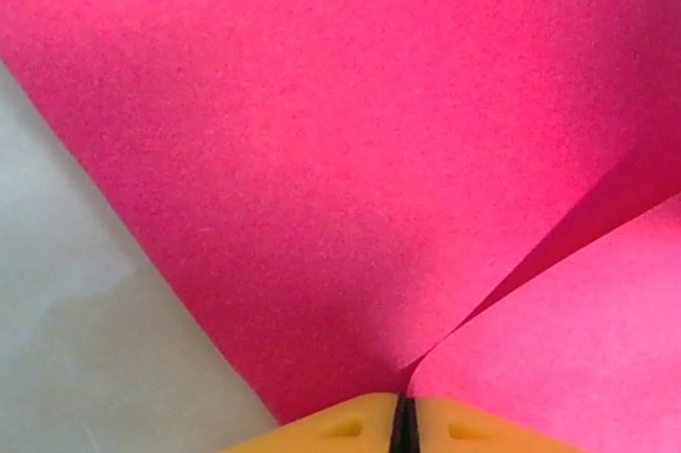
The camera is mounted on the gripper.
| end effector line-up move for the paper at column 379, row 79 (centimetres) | left: 0.4; up: 4.7 |
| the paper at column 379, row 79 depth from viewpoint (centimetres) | 8.6 |
